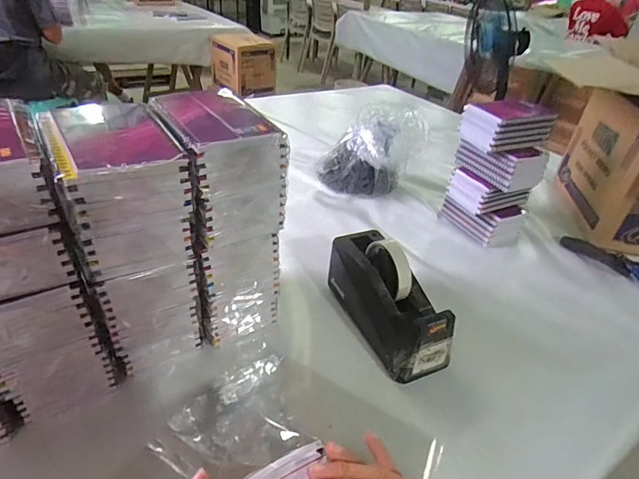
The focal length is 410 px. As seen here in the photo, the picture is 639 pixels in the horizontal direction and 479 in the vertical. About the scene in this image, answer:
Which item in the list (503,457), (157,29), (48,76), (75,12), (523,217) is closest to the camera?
(503,457)

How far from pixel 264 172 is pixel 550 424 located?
490 millimetres

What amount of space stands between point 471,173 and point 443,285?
0.717 feet

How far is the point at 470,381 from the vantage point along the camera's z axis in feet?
1.689

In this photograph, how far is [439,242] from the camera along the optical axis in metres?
0.747

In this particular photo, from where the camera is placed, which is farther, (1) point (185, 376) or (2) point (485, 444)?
(1) point (185, 376)

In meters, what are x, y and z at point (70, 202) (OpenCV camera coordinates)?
(-0.185, -0.027, 0.307)

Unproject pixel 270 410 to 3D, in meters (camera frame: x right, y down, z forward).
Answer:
(-0.054, 0.190, 0.459)

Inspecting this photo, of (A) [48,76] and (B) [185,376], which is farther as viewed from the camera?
(A) [48,76]

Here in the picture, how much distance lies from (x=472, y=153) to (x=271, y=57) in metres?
1.768

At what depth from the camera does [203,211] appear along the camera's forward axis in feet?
1.272

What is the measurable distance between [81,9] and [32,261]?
86.65 inches

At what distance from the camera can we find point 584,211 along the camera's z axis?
817 mm

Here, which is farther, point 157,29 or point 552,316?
point 157,29

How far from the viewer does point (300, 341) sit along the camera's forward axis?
0.548 meters

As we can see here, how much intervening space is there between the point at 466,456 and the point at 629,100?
677 millimetres

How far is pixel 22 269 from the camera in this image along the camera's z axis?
1.088ft

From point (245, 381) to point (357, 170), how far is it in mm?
485

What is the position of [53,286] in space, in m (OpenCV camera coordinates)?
(-0.226, 0.040, 0.352)

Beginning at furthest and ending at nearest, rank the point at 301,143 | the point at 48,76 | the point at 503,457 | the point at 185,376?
the point at 48,76 > the point at 301,143 > the point at 185,376 > the point at 503,457

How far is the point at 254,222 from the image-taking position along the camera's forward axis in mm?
430

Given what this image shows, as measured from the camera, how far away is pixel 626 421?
0.534m

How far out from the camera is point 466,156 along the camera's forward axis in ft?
2.459
